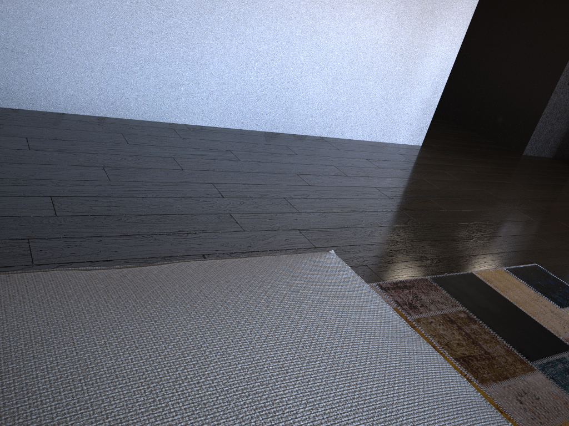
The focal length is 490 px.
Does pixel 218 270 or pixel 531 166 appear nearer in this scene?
pixel 218 270

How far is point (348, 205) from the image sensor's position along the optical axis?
8.41 ft

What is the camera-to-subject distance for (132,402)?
2.09ft

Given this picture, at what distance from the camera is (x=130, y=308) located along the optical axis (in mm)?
822

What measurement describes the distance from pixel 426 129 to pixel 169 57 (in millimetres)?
2306

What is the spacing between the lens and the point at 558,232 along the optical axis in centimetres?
307

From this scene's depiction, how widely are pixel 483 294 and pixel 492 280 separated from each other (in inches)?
7.0

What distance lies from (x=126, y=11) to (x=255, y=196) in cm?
123

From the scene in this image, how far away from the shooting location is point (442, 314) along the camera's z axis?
1.81 meters

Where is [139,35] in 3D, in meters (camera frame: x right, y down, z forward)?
(-0.79, -0.99, 2.69)

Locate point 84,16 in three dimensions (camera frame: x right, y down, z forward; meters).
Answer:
(-1.02, -1.02, 2.52)

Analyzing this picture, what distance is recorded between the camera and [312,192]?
2.59 meters

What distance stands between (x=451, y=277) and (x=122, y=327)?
1.65 m

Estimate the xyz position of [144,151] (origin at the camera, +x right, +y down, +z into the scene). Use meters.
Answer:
(-0.71, -0.33, 2.51)

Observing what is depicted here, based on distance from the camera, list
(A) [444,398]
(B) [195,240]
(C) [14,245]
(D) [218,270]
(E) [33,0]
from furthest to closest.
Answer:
1. (E) [33,0]
2. (B) [195,240]
3. (C) [14,245]
4. (D) [218,270]
5. (A) [444,398]

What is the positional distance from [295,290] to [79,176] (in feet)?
4.66

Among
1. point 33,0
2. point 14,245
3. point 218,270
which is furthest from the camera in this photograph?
point 33,0

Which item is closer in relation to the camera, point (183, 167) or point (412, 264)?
point (412, 264)

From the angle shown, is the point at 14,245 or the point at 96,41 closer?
the point at 14,245

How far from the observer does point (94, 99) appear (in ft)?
8.99

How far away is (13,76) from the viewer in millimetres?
2496

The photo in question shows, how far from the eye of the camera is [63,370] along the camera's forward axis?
2.18ft

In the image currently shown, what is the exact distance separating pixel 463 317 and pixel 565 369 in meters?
0.36
